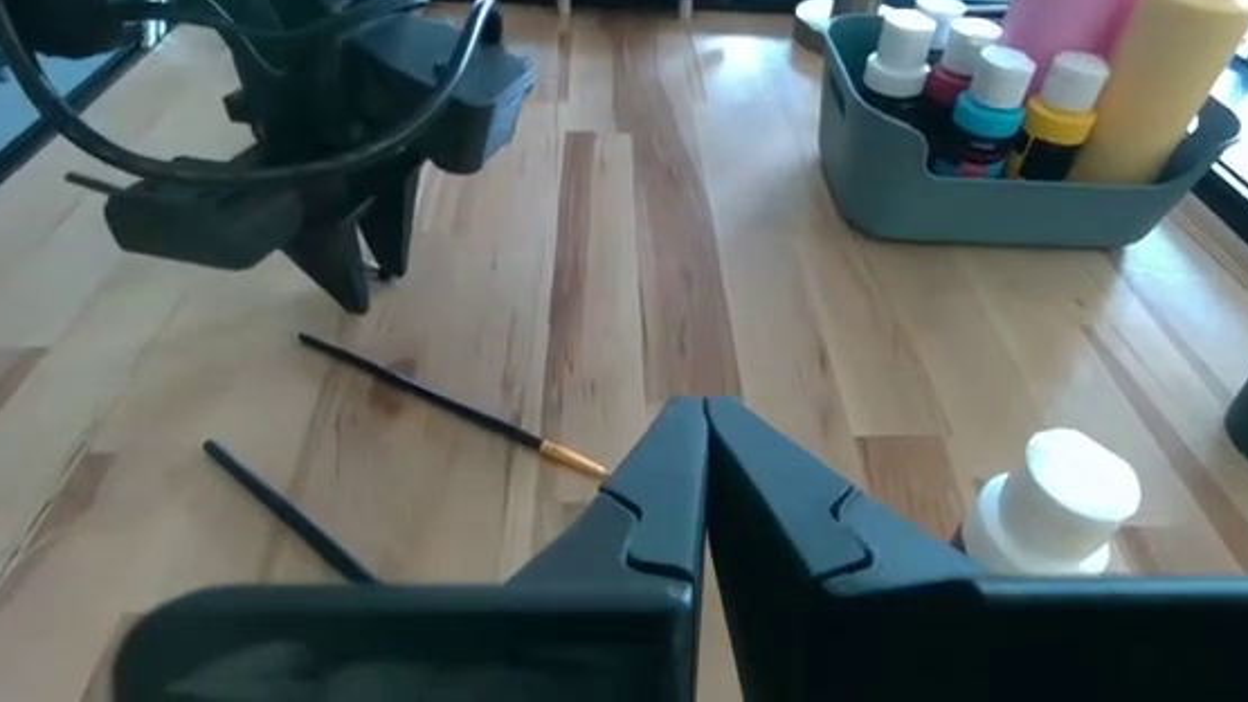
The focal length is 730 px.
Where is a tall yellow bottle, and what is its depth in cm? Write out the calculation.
Pixel: (1192, 16)
Edge pixels: (1128, 28), (1215, 78)
Apparent span = sqrt((1215 - 1128)**2 + (78 - 28)**2) = 100 px
Real span ~ 4.7 cm
Distance from the camera = focal length * real span / apparent span = 730 * 4.7 / 100 = 34.3 cm
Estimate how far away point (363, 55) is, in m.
0.27
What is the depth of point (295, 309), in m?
0.35
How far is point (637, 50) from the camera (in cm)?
58.4
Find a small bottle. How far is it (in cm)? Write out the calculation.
Pixel: (1051, 138)
Edge pixels: (1039, 178), (1079, 52)
Apparent span = sqrt((1079 - 1039)**2 + (178 - 52)**2) = 132 px
Real span ~ 6.5 cm
Distance from the camera = focal length * real span / apparent span = 730 * 6.5 / 132 = 35.9 cm
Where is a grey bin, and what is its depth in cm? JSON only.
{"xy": [911, 205], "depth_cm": 38.4}
